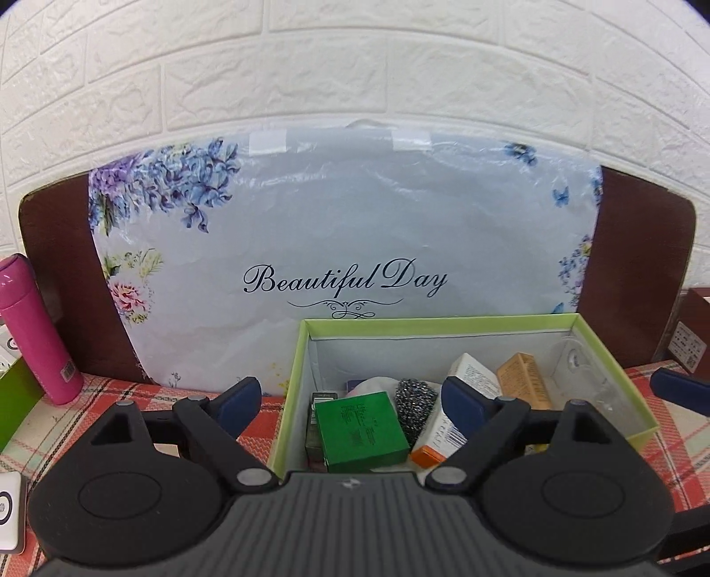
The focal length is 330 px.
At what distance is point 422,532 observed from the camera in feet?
0.147

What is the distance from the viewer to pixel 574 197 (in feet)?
0.764

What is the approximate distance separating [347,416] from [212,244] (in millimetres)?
176

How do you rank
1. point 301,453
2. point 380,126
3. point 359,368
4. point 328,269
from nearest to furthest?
point 301,453, point 380,126, point 328,269, point 359,368

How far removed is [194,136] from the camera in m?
0.233

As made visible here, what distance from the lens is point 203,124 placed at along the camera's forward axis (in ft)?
0.754

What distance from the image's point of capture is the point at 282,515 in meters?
0.049

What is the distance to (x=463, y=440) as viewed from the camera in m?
0.210

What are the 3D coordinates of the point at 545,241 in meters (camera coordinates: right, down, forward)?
(0.173, -0.053, 0.253)

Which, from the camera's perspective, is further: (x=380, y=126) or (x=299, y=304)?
(x=299, y=304)

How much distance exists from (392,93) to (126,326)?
0.344m

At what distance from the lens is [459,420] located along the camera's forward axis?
117mm

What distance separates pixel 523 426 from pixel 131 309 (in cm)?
34.3

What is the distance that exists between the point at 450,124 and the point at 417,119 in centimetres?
2.8

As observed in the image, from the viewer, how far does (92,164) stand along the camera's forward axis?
0.774ft

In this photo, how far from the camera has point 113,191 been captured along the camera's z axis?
0.757ft

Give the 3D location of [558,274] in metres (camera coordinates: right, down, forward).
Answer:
(0.197, -0.024, 0.267)

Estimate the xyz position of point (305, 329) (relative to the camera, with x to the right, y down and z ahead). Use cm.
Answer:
(-3.9, 2.5, 28.2)

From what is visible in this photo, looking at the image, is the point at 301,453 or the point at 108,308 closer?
the point at 301,453

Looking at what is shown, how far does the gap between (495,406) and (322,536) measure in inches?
2.97

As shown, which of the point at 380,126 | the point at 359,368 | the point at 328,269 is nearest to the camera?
the point at 380,126

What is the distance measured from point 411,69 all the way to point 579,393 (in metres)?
0.335

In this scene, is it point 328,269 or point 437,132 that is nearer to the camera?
point 437,132
